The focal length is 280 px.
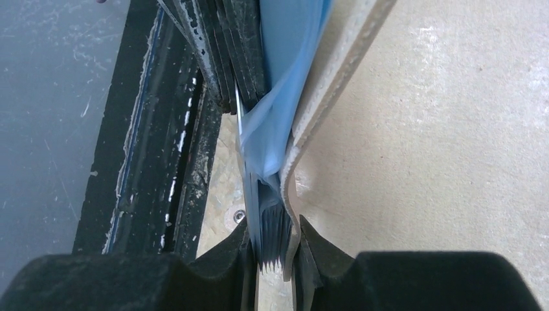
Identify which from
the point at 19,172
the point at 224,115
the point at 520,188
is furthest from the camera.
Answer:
the point at 19,172

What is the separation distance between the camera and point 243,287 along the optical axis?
9.3cm

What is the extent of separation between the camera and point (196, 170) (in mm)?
251

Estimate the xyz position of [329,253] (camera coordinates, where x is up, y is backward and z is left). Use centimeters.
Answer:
(-3.0, -8.7, -1.5)

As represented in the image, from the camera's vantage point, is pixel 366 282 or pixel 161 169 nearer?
pixel 366 282

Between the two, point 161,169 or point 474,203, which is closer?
point 474,203

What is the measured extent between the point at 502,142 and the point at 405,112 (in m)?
0.057

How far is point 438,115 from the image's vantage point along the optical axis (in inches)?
7.02

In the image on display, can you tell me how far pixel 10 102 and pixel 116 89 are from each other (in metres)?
0.209

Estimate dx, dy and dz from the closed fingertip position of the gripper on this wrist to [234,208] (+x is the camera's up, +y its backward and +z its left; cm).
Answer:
(-0.5, -8.3, 3.4)

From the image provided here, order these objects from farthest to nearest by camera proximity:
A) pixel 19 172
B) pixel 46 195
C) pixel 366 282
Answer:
pixel 19 172
pixel 46 195
pixel 366 282

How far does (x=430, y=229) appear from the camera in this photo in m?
0.172

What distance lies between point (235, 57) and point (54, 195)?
0.341 meters

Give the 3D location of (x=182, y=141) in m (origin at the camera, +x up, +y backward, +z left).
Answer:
(0.016, -0.256, 0.088)

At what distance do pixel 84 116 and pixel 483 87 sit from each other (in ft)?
1.215

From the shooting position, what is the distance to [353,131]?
19.9 centimetres

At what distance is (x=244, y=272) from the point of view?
9.4cm

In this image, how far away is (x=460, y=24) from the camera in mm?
181

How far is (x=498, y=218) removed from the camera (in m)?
0.159

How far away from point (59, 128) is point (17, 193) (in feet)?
0.331

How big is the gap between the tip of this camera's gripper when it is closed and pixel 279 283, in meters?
0.081

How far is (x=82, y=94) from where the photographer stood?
1.041 feet

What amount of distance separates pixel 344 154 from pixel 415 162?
4.6 cm

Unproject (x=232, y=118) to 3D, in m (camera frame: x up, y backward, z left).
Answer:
(0.035, -0.242, 0.041)

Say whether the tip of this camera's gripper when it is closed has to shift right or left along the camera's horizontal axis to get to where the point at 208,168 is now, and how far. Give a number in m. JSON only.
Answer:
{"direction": "left", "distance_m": 0.060}

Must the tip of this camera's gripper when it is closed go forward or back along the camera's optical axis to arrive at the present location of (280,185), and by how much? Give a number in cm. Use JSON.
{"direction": "back", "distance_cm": 6.0}

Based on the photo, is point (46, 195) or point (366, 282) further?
point (46, 195)
